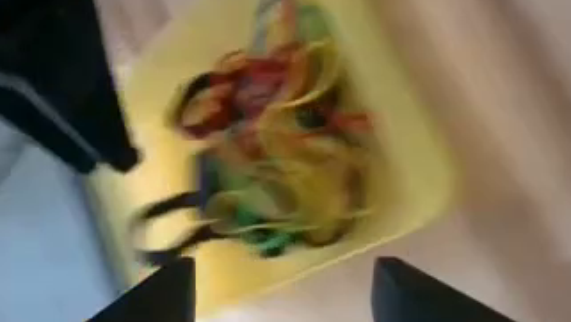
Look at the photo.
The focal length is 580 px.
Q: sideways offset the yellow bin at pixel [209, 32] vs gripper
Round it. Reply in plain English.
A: Estimate: 3 cm left.
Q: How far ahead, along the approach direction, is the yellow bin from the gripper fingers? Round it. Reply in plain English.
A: Around 31 cm to go.
